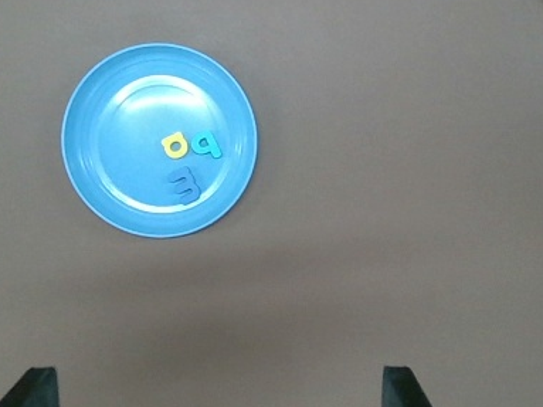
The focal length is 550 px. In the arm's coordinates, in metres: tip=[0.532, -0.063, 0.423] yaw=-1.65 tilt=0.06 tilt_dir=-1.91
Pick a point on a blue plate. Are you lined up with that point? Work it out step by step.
Blue plate: pixel (159, 141)
Spot straight below the gripper: (224, 191)
Gap right in the picture ≈ -0.066 m
Gap up in the picture ≈ 0.054 m
Picture right, in the arm's axes = (cos(yaw), sin(yaw)) = (cos(-1.65), sin(-1.65)) = (-0.079, -0.997)
Picture up, in the arm's axes = (-sin(yaw), cos(yaw)) = (0.997, -0.079)
Move = gap right × picture right + gap up × picture up = -0.066 × (-0.079, -0.997) + 0.054 × (0.997, -0.079) = (0.059, 0.062) m
Target = tip + move = (0.532, -0.063) + (0.059, 0.062) = (0.591, -0.001) m
Length of the move = √(0.059² + 0.062²) = 0.086 m
Lined up (within 0.02 m)? 0.086 ≥ 0.02, so no
